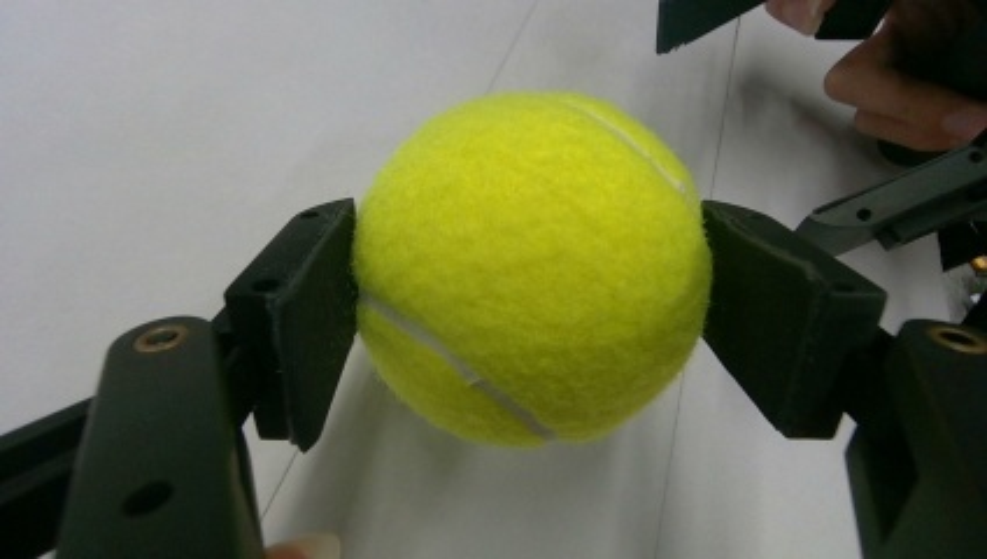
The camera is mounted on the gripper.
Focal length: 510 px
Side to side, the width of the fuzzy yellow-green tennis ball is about 6.4 centimeters.
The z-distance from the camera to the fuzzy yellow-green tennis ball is 7.7 centimeters.
